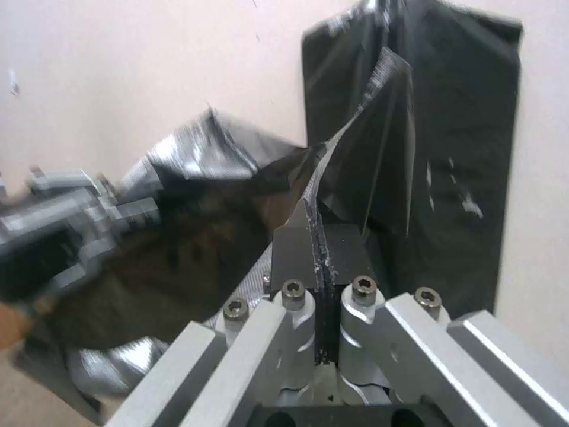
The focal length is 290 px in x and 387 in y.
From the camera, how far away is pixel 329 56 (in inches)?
17.64

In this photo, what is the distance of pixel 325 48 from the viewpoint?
44.9cm
